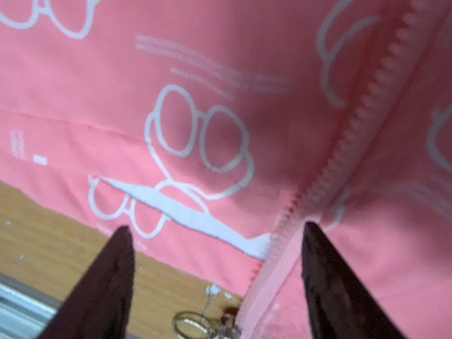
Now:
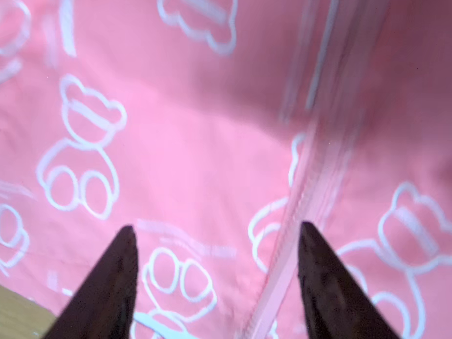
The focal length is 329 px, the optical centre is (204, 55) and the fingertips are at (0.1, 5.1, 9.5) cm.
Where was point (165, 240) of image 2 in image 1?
[179, 72]
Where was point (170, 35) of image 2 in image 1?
out of view
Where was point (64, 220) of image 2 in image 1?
[23, 49]
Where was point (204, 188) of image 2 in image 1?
out of view
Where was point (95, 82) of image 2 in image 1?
out of view
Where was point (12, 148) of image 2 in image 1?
out of view
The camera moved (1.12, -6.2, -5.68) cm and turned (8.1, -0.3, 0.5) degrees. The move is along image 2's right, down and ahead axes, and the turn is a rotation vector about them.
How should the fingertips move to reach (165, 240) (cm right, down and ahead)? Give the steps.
Same point in image 1: (179, 72)
Lens distortion: small, but non-square pixels can throw off triangulation
Depth by eye ~ 15.2 cm
Right of the camera ~ -1.8 cm
Down from the camera ~ 8.0 cm
From the fingertips = (right, down, depth) - fingertips = (-1.8, 8.0, 15.2) - (0.1, 5.1, 9.5) = (-1.9, 2.9, 5.7) cm
Between the fingers? no
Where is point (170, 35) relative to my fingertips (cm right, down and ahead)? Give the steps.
Same point in image 1: out of view, so can't triangulate
Depth by eye ~ 12.9 cm
Right of the camera = (x - centre x) * depth / focal length = (170 - 204) * 12.9 / 329 = -1.3 cm
Down from the camera = (y - centre y) * depth / focal length = (35 - 55) * 12.9 / 329 = -0.8 cm
From the fingertips = (right, down, depth) - fingertips = (-1.3, -0.8, 12.9) - (0.1, 5.1, 9.5) = (-1.4, -5.9, 3.4) cm
Between the fingers? no
